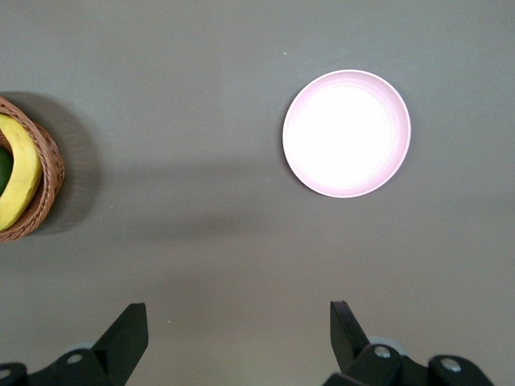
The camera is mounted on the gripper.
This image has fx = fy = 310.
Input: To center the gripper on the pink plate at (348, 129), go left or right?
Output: right
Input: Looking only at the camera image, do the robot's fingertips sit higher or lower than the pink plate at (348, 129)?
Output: lower
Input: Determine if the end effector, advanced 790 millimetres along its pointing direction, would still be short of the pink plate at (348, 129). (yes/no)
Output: no
